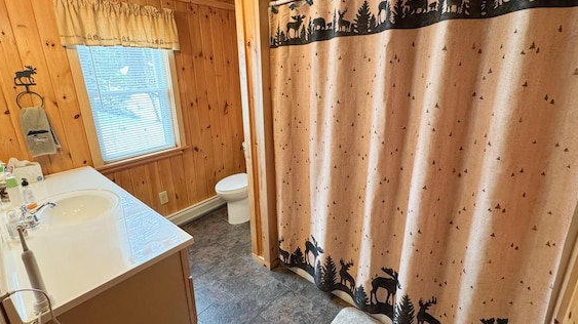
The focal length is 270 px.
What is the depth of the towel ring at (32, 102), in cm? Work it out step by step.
Edges: (15, 100), (44, 97)
Actual span ≈ 18.3 cm
Span in pixels = √((44 − 15)² + (100 − 97)²) = 29 px
Depth = focal length × actual span ÷ span in pixels = 270 × 18.3 ÷ 29 = 170.4 cm
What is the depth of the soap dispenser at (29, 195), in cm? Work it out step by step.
Edges: (22, 178), (32, 209)
Actual span ≈ 16.8 cm
Span in pixels = √((32 − 22)² + (209 − 178)²) = 33 px
Depth = focal length × actual span ÷ span in pixels = 270 × 16.8 ÷ 33 = 137.5 cm
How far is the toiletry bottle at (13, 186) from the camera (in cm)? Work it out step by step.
Edges: (9, 166), (16, 206)
Actual span ≈ 21.2 cm
Span in pixels = √((16 − 9)² + (206 − 166)²) = 41 px
Depth = focal length × actual span ÷ span in pixels = 270 × 21.2 ÷ 41 = 139.6 cm
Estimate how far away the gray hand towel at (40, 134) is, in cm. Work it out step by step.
Edges: (30, 106), (46, 155)
Actual span ≈ 33.3 cm
Span in pixels = √((46 − 30)² + (155 − 106)²) = 52 px
Depth = focal length × actual span ÷ span in pixels = 270 × 33.3 ÷ 52 = 172.9 cm
